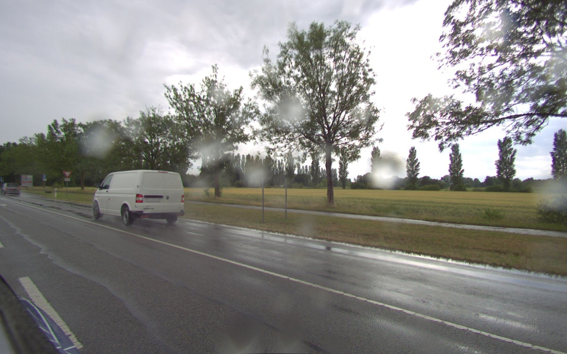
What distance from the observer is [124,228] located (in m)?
9.69

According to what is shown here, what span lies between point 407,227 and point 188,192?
8.07m

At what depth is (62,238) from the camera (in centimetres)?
788

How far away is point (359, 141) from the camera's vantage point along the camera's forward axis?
66.1 ft

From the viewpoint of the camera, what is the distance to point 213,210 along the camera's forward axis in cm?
1850

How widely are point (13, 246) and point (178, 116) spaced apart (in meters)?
24.3

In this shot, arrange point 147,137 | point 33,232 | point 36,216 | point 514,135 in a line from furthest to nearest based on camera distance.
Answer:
point 147,137
point 514,135
point 36,216
point 33,232

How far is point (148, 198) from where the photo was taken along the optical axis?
912 centimetres

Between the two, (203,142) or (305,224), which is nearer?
(305,224)

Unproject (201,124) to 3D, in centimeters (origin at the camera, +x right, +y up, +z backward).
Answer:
(-737, 476, -2788)

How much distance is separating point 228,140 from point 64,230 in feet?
78.9

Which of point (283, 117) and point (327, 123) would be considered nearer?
point (327, 123)

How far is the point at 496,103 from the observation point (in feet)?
40.3

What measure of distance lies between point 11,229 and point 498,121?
1755cm

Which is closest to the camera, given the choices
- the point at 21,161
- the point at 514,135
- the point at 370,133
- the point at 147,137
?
the point at 514,135

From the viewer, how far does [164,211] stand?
916 cm

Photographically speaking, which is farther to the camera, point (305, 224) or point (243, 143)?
point (243, 143)

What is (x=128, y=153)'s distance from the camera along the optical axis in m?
38.8

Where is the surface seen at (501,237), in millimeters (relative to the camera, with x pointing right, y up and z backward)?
(6830, -1822, -9040)

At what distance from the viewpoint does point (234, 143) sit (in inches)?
1091

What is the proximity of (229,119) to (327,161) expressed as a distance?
15.8 m

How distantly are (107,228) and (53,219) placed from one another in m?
4.35

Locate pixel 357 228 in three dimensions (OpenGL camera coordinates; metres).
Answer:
(2.96, -1.94, -11.15)
